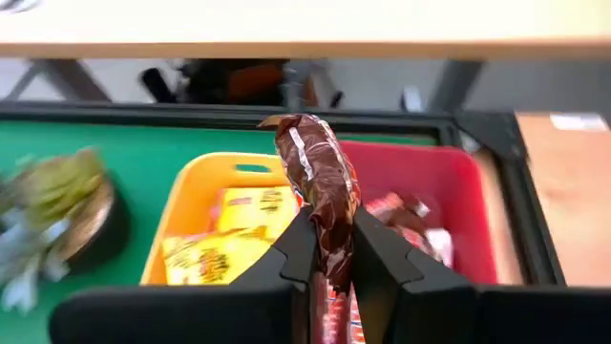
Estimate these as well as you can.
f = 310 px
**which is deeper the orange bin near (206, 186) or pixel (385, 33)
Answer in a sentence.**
Of the pair the orange bin near (206, 186) and pixel (385, 33), the one farther out is pixel (385, 33).

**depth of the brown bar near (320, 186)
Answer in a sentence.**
The distance between the lens and the brown bar near (320, 186) is 10.5 cm.

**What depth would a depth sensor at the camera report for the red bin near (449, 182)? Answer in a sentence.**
Seen from the camera, the red bin near (449, 182) lies at a depth of 26.6 cm.

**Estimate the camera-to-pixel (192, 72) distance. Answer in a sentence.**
The range from the camera to pixel (192, 72) is 94.8 cm.

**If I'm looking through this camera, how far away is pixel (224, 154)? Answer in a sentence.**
The estimated depth of pixel (224, 154) from the camera is 26.2 cm.

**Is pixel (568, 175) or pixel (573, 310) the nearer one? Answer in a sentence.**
Checking pixel (568, 175) against pixel (573, 310), the one with less depth is pixel (573, 310).

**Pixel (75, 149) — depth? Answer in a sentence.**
Pixel (75, 149) lies at roughly 35.0 cm from the camera.

